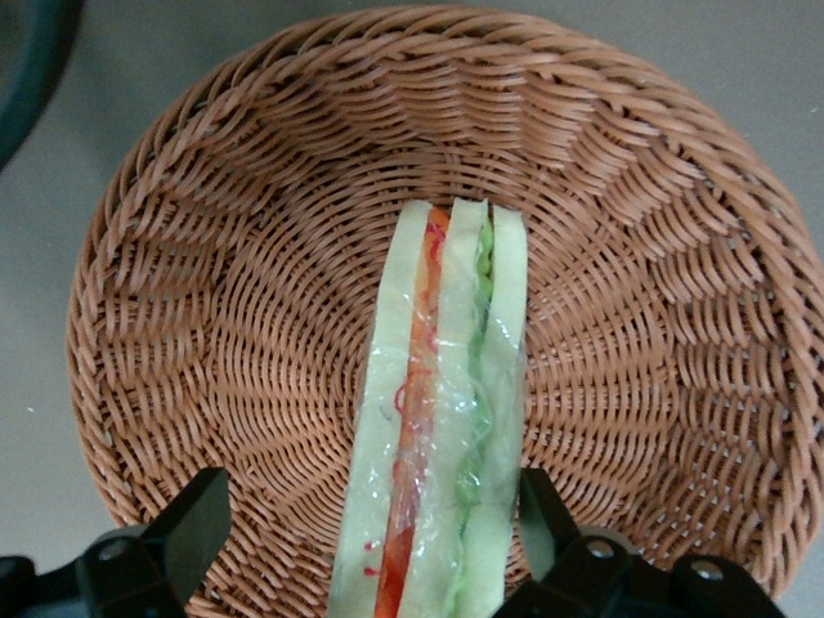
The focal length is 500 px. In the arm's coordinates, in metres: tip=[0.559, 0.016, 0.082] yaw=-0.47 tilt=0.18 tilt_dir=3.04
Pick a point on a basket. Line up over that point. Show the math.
Basket: pixel (227, 277)
Going straight down, the gripper lands at: (378, 475)
Error right in the picture: about -0.087 m
Error up in the picture: about 0.054 m
Picture right, in the arm's axes = (cos(yaw), sin(yaw)) = (cos(-0.47), sin(-0.47)) = (0.892, -0.453)
Picture up, in the arm's axes = (-sin(yaw), cos(yaw)) = (0.453, 0.892)
Move = error right * picture right + error up * picture up = -0.087 * (0.892, -0.453) + 0.054 * (0.453, 0.892) = (-0.053, 0.088) m
New position = tip + move = (0.559, 0.016) + (-0.053, 0.088) = (0.506, 0.104) m
Distance to move = sqrt((-0.053)^2 + 0.088^2) = 0.103 m
Lined up before moving (within 0.02 m)? 0.103 >= 0.02, so no
